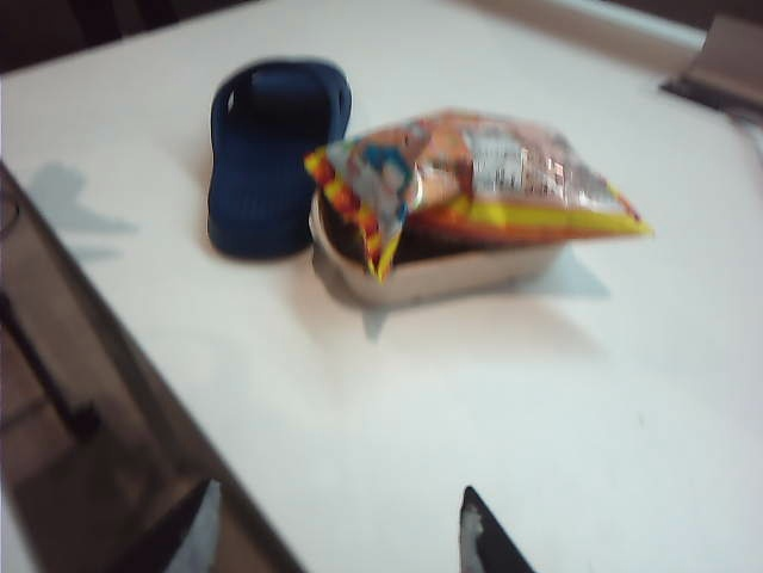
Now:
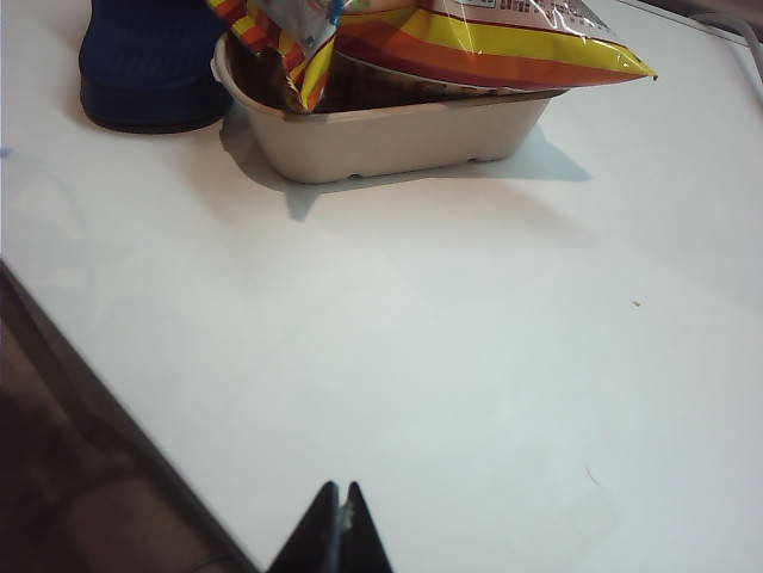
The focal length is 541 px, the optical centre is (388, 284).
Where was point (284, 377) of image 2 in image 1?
[365, 476]
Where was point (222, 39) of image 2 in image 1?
[316, 199]
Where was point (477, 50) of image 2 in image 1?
[508, 226]
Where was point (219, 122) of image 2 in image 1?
[311, 247]
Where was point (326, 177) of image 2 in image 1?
[393, 301]
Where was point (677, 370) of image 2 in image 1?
[666, 476]
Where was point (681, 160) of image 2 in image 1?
[692, 274]
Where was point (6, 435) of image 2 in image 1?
[109, 458]
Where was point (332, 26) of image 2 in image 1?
[399, 222]
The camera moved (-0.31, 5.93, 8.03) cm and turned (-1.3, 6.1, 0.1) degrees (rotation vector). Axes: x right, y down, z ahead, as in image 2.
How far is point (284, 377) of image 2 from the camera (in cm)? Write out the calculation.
Match in image 1: (365, 476)
Lens distortion: small
Without the rotation = (365, 476) rotated by (1.3, -6.1, -0.1) degrees = (308, 464)
Disparity in y = 464 − 377 = 87 px
Pixels from centre = 464 − 284 = 180 px
Depth = (focal length × move down − pixels from centre × move ahead) ÷ disparity = (541 × 5.93 − 180 × 8.03) ÷ 87 = (3208.13 − 1445.4) ÷ 87 = 1762.73 ÷ 87 = 20.3 cm
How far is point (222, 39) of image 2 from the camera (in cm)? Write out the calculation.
Match in image 1: (316, 199)
Lens distortion: small
Without the rotation = (316, 199) rotated by (1.3, -6.1, -0.1) degrees = (256, 185)
Disparity in y = 185 − 39 = 146 px
Pixels from centre = 185 − 284 = -99 px
Depth = (focal length × move down − pixels from centre × move ahead) ÷ disparity = (541 × 5.93 − (-99) × 8.03) ÷ 146 = (3208.13 − (-794.97)) ÷ 146 = 4003.1 ÷ 146 = 27.4 cm
